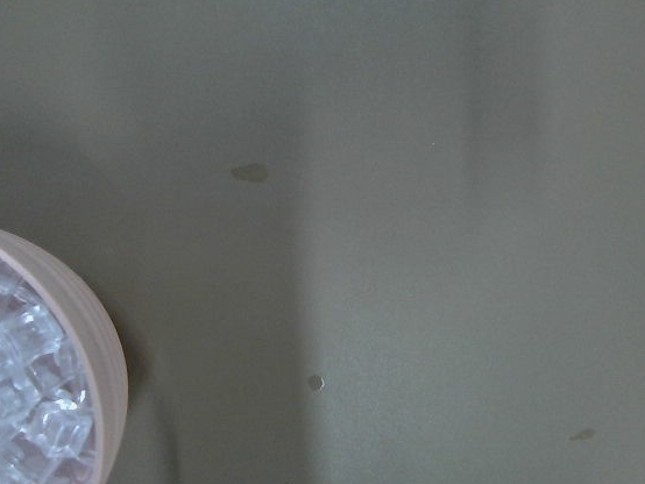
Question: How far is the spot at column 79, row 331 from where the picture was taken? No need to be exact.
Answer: approx. 25 cm

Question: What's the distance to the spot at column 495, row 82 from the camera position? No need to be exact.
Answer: approx. 31 cm

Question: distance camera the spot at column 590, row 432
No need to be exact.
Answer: approx. 33 cm

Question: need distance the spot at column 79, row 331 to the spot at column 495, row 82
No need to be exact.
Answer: approx. 26 cm

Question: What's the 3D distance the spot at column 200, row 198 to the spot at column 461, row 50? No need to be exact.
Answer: approx. 18 cm

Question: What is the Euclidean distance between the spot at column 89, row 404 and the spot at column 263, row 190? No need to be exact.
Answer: approx. 15 cm

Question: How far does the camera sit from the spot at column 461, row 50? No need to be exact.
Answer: approx. 31 cm

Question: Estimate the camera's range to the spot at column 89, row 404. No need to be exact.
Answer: approx. 30 cm

